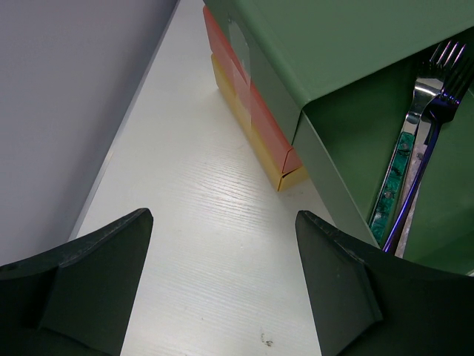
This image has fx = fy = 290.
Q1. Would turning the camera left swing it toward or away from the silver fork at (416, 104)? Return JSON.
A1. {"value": "away from"}

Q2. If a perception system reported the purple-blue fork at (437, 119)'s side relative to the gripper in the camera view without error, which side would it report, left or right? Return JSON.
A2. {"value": "right"}

